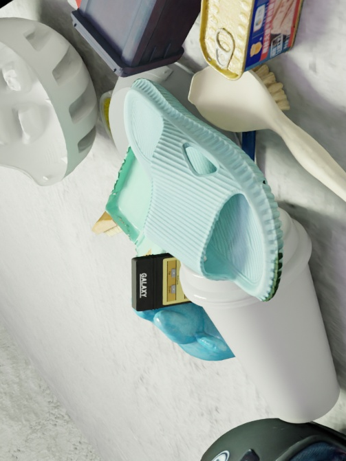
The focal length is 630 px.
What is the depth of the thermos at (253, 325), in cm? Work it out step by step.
Opposite edges: (280, 209), (303, 422)
Physical size across the line of sight: about 22.1 cm
Size in pixels = sqrt((303 - 280)^2 + (422 - 209)^2) = 214 px
Distance from the camera = focal length * physical size / size in pixels = 630 * 22.1 / 214 = 65.1 cm
